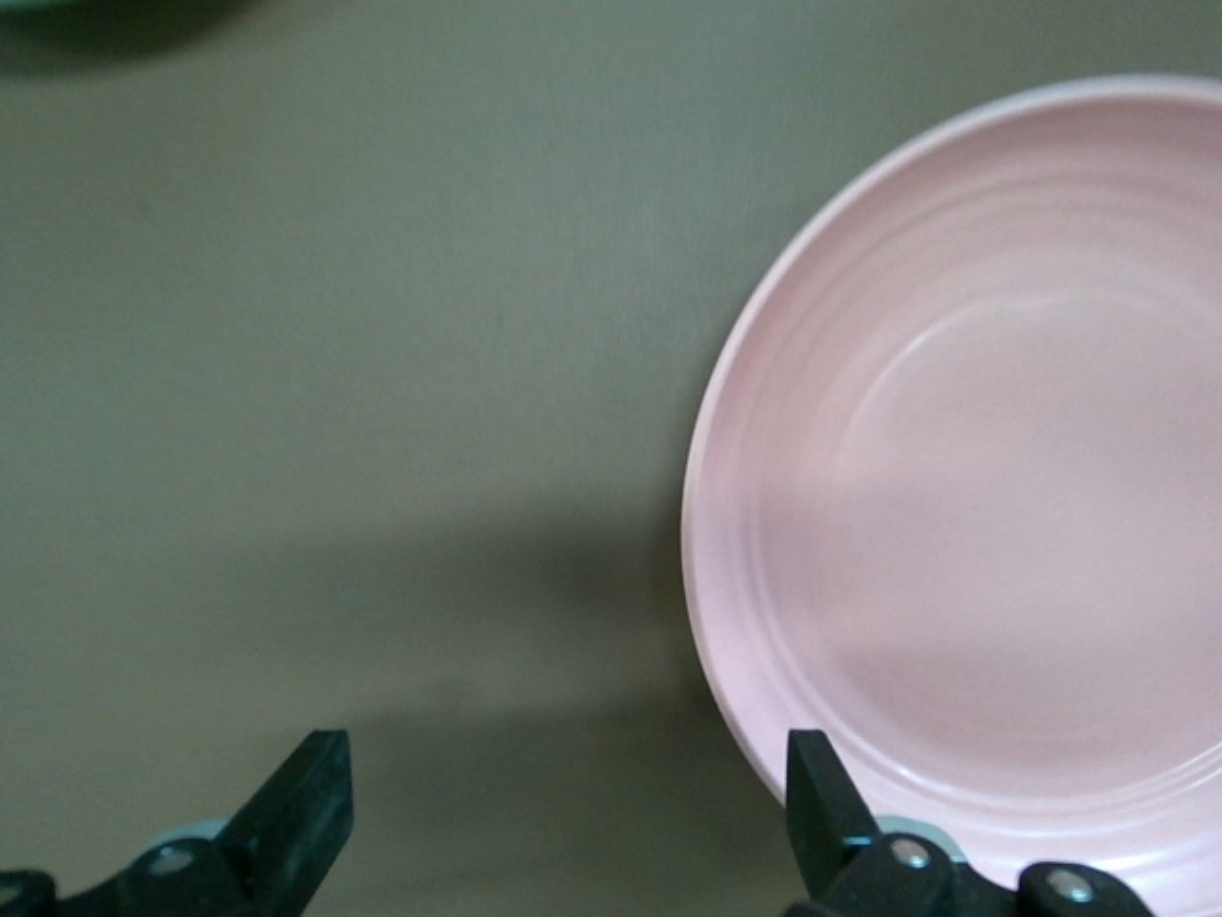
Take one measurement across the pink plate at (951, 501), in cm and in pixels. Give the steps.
Real size ≈ 17.4 cm
Edges: (952, 121), (952, 833)
Size in pixels = 833 - 121 = 712 px
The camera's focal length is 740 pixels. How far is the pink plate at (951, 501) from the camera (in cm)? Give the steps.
Depth = focal length * real size / size in pixels = 740 * 17.4 / 712 = 18.1 cm
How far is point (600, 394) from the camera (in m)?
0.191
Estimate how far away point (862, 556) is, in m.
0.192
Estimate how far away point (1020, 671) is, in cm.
19.3
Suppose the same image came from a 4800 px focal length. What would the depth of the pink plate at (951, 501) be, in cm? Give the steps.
Depth = focal length * real size / size in pixels = 4800 * 17.4 / 712 = 117.3 cm
